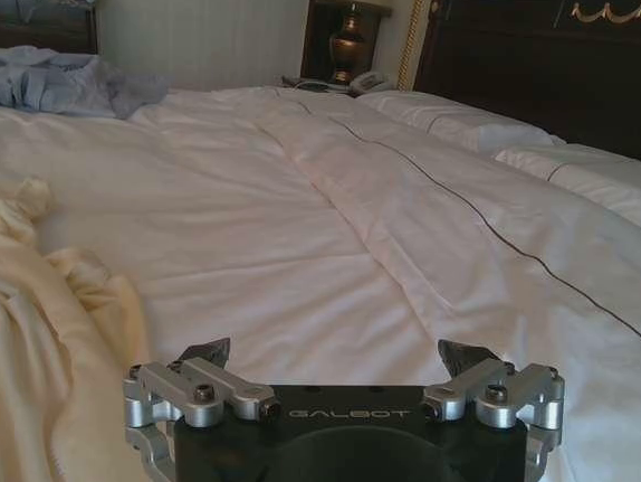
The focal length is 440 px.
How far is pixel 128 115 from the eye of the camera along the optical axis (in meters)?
1.136

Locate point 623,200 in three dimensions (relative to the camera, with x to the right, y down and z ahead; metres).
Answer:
(0.641, -0.085, 0.928)

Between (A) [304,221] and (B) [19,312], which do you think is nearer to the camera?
(B) [19,312]

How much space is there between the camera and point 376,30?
8.578 ft

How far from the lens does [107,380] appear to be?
1.048ft

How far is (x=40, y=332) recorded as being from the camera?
1.150ft

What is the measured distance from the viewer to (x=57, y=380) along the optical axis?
326 millimetres

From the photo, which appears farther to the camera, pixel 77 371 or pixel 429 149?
pixel 429 149

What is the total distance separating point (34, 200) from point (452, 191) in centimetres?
62.4

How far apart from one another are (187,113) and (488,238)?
0.956m

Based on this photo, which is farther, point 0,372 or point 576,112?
point 576,112

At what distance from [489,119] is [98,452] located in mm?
1590

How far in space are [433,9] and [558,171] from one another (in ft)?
4.456

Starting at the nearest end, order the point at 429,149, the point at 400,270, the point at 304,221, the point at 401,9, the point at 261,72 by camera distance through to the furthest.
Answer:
the point at 400,270 < the point at 304,221 < the point at 429,149 < the point at 401,9 < the point at 261,72

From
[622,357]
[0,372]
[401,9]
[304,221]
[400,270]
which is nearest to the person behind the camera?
[0,372]

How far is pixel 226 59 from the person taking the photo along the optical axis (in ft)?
11.464

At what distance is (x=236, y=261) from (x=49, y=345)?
238 millimetres

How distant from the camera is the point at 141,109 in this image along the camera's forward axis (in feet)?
3.985

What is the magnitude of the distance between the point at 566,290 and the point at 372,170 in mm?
391

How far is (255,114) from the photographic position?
4.286ft

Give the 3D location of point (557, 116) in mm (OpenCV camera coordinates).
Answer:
(828, -433, 1534)

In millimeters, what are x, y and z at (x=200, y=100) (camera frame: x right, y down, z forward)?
(-426, -501, 1550)

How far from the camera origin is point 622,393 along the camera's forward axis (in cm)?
39.6
